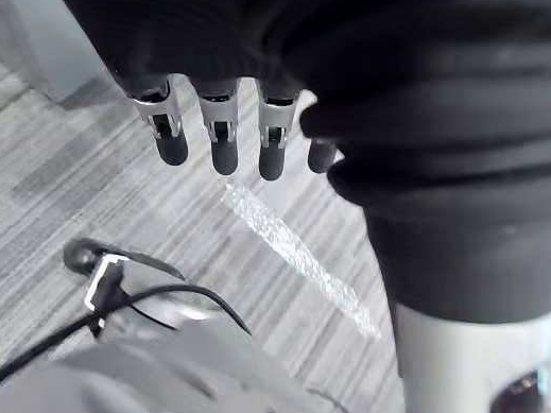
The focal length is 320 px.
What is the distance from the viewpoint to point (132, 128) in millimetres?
567

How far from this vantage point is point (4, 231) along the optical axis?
48.1 centimetres

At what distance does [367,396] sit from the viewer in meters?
0.64

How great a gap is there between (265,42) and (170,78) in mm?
68

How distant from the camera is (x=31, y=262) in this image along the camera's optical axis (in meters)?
0.49

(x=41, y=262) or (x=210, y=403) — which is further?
(x=41, y=262)

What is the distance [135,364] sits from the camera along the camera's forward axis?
17.1 centimetres

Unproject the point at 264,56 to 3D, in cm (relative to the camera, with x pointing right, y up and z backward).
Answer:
(-0.3, 3.5, -7.5)

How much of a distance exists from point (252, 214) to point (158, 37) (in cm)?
53.9

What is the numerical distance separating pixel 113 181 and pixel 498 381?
22.84 inches

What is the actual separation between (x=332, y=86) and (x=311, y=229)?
0.60m

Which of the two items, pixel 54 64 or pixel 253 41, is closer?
pixel 253 41

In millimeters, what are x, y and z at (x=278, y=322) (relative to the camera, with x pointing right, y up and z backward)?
(5, -214, -599)

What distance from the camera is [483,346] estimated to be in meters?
0.07

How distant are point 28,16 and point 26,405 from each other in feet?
1.28

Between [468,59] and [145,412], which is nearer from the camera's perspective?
[468,59]

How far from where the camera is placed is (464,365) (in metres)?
0.07

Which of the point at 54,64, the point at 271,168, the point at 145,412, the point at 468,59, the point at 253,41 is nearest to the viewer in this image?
the point at 468,59

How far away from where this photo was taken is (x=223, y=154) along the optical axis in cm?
18.0

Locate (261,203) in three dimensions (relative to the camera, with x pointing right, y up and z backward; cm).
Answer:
(-2.7, 0.6, -62.5)

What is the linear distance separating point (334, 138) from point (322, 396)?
2.154 ft

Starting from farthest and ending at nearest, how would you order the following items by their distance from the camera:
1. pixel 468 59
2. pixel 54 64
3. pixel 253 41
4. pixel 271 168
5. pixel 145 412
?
pixel 54 64
pixel 271 168
pixel 145 412
pixel 253 41
pixel 468 59

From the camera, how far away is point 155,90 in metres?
0.12
